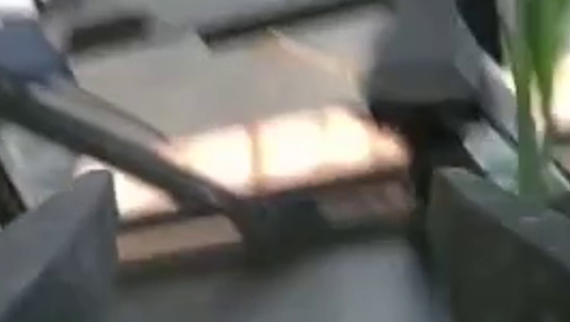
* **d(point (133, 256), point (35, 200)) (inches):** 3.9
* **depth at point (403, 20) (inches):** 19.9
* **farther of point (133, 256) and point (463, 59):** point (133, 256)
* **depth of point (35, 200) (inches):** 23.7
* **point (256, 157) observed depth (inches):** 28.0
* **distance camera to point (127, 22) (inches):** 117.7
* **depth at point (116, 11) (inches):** 124.8
